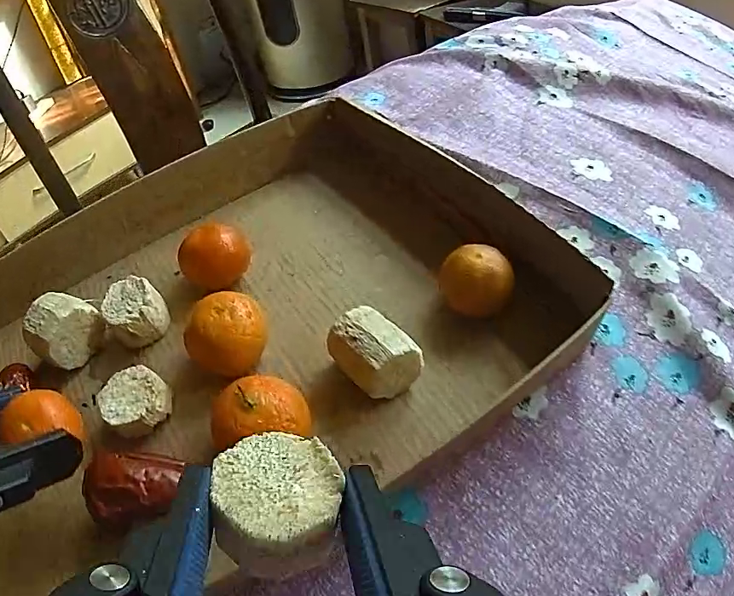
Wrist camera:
Could you tell me how far apart point 63,421 and the pale chunk @ 278,496 really are in m? Leave out the unit.
0.105

What distance is the pale chunk @ 278,496 from the camera at in m? Leave out the unit.
0.106

Taking depth into account, what's the distance between point 261,207 and point 442,277 in m? Leave out the unit.
0.124

So how far away from us is point 442,277 in this picture in m? Leave out the unit.
0.228

Is point 261,207 nearer the camera than point 206,451 is? Return a boolean.
False

Estimate depth: point 63,421. Measure in m. Leave out the unit.
0.161

quick q: point 307,25 under 0.7 meters from the cam? Return a boolean.
False

